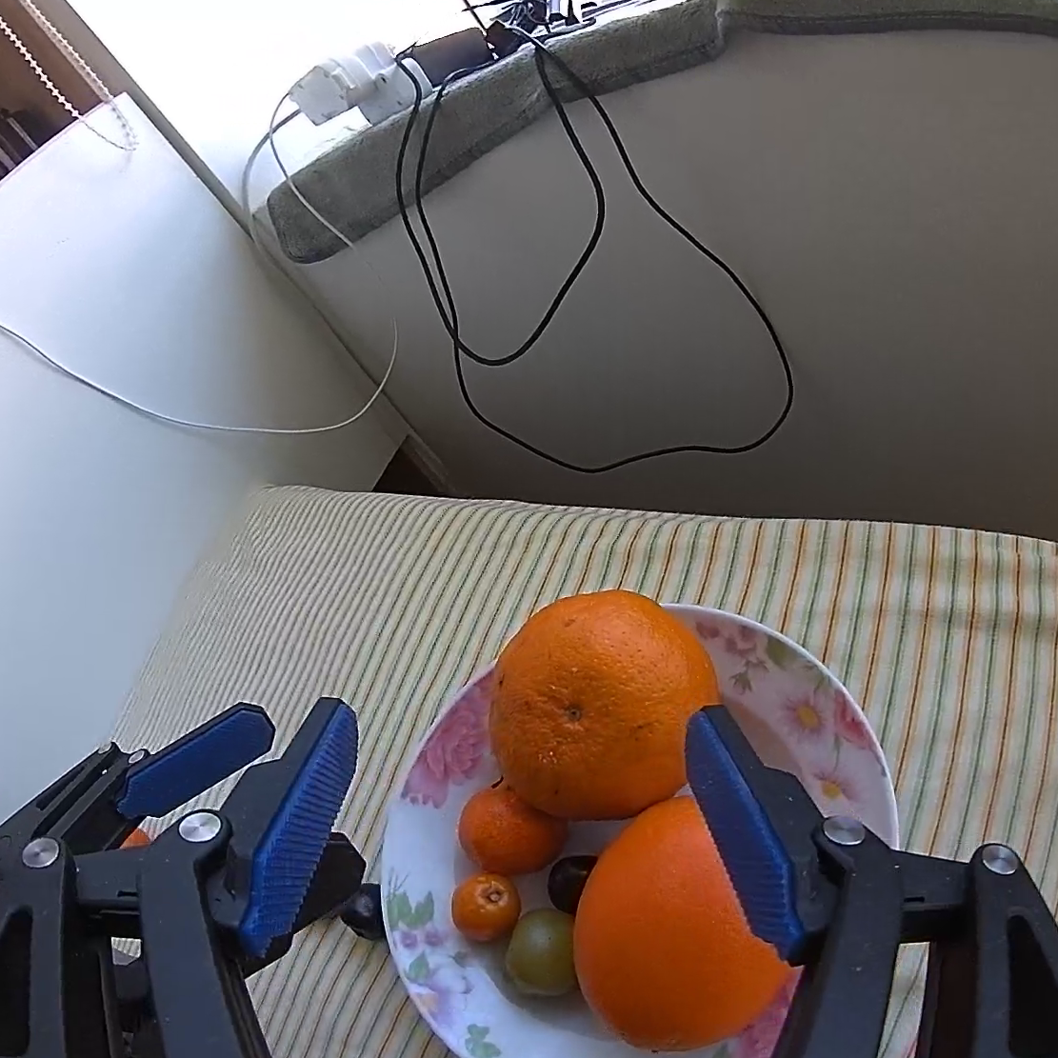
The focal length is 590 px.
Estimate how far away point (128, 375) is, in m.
0.402
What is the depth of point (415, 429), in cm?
64.8
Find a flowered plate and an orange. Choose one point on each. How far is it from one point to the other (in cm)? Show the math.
Flowered plate: pixel (551, 1052), depth ≈ 13.8 cm
Orange: pixel (599, 688), depth ≈ 15.4 cm
Offset in the image plane ≈ 12.3 cm
Depth offset = 15.4 - 13.8 = 1.6 cm
Straight-line distance = √(offset in the image plane² + depth offset²) = √(12.3² + 1.6²) = 12.4 cm
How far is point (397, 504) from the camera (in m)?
0.368
